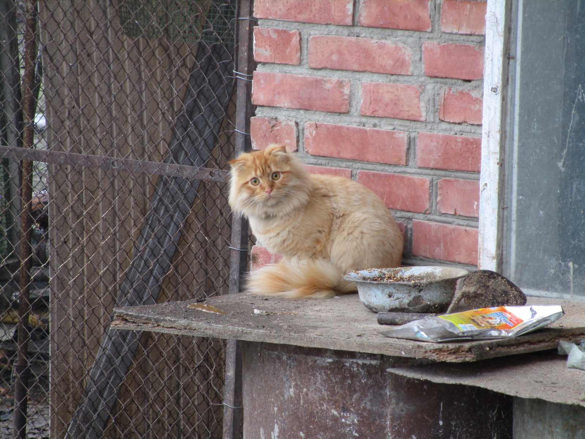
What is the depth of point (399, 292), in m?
8.340
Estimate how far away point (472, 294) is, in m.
8.346
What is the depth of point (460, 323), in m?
8.190
